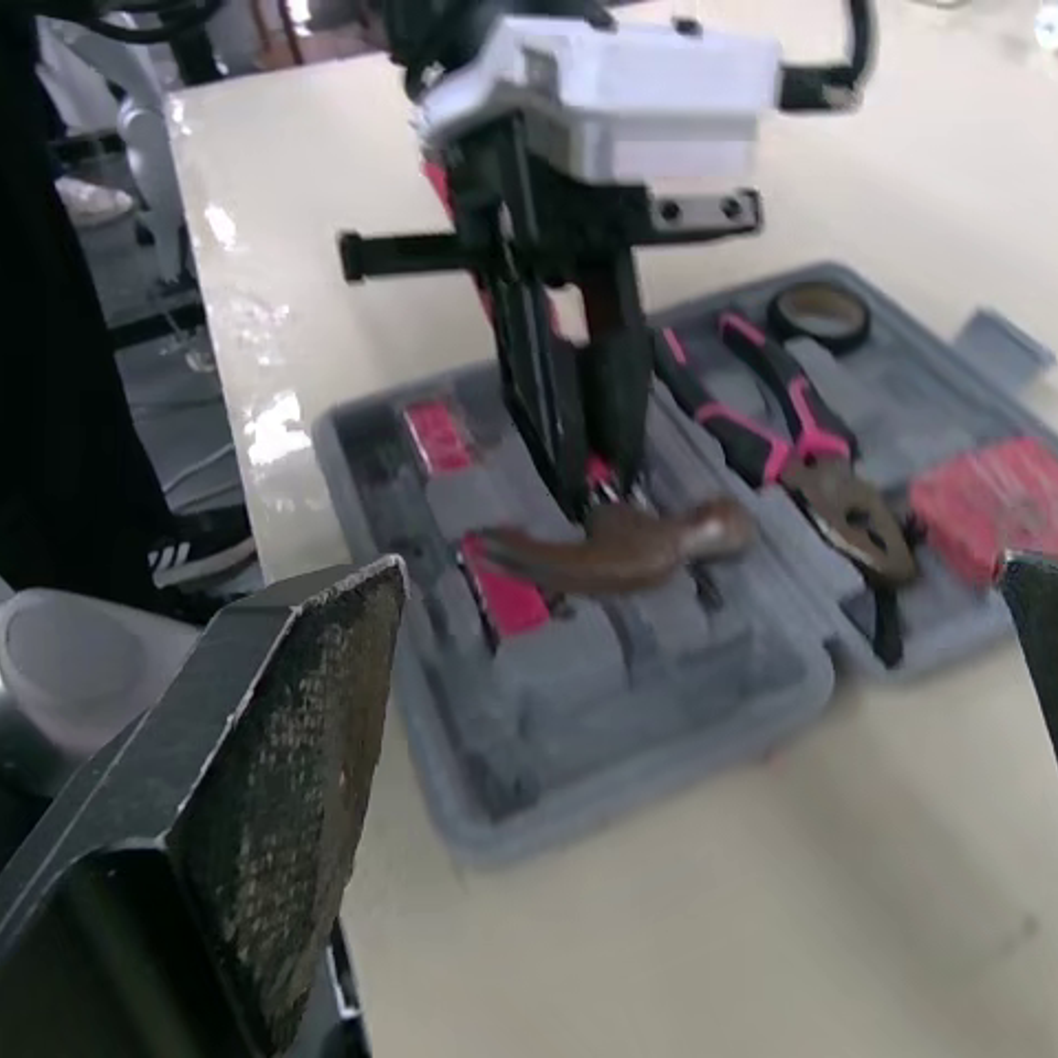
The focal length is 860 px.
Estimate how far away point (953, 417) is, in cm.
33.1
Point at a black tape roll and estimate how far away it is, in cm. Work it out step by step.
Pixel: (821, 316)
Endpoints: (770, 302), (869, 326)
Apparent size = √((869 − 770)² + (326 − 302)²) = 102 px
True size ≈ 4.4 cm
Depth = focal length × true size ÷ apparent size = 860 × 4.4 ÷ 102 = 37.1 cm
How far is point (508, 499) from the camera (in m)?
0.315
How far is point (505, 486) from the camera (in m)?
0.322
